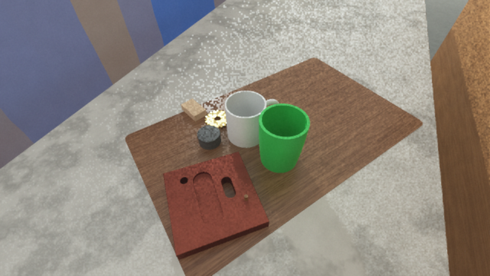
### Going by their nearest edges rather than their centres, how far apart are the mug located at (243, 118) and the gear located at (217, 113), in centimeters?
approximately 0.6 centimetres

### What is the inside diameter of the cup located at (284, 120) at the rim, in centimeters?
approximately 7.3 centimetres

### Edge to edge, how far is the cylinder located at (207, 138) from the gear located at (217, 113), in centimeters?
approximately 0.9 centimetres

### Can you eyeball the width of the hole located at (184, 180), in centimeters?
approximately 1.4 centimetres

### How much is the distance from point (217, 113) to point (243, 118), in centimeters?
approximately 13.1 centimetres

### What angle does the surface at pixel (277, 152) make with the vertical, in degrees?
approximately 3°

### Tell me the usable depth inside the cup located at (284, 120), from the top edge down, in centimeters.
approximately 9.3 centimetres

